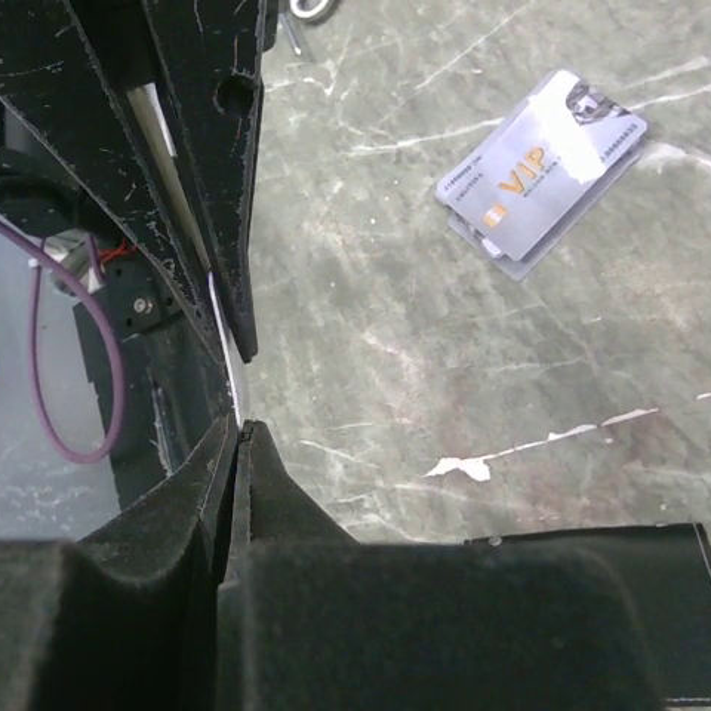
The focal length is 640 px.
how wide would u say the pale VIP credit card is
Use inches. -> 2.4
